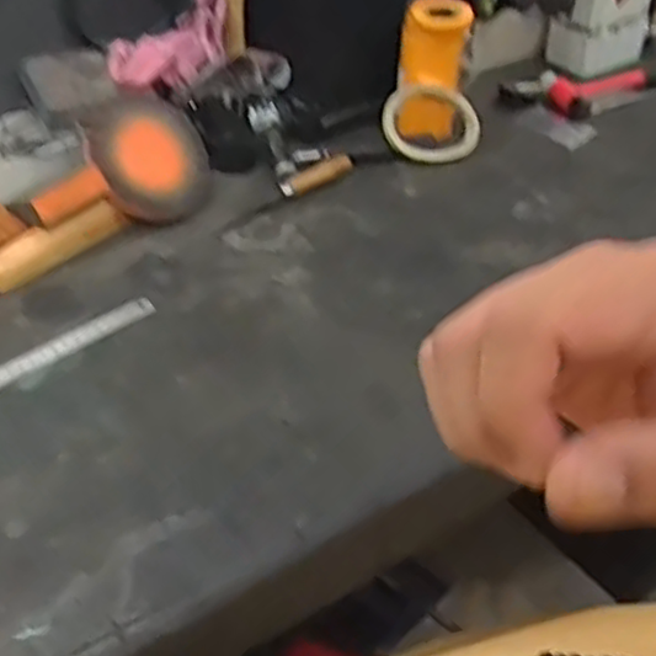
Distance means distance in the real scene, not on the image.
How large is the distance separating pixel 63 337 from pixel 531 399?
1.703 ft

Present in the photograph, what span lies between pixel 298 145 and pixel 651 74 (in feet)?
1.536

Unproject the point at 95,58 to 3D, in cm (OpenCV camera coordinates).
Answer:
(-23.7, -27.3, 85.0)

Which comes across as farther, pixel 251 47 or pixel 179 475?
pixel 251 47

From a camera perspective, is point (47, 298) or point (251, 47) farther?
point (251, 47)

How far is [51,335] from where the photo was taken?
0.667 m

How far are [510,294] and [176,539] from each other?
35.1cm

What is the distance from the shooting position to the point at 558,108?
3.205ft

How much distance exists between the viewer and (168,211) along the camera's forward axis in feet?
2.596

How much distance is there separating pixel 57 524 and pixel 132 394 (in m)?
0.126

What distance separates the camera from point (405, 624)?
1.112 meters

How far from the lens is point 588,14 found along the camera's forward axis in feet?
3.427

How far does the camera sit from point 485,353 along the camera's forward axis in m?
0.228

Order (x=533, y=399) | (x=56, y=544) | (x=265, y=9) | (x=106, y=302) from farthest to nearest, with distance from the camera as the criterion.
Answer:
1. (x=265, y=9)
2. (x=106, y=302)
3. (x=56, y=544)
4. (x=533, y=399)

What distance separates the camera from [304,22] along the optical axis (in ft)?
2.791

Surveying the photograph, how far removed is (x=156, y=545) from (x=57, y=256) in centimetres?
32.9

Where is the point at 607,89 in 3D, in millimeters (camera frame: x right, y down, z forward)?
(321, -273, 988)

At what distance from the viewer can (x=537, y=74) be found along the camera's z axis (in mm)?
1021

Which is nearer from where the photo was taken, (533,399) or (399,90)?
(533,399)

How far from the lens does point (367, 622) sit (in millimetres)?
1096

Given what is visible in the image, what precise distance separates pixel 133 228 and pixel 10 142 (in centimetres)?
17.3

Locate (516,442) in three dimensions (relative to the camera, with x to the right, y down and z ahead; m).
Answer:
(0.052, 0.032, 0.228)

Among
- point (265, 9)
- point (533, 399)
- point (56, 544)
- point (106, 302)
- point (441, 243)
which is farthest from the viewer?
point (265, 9)
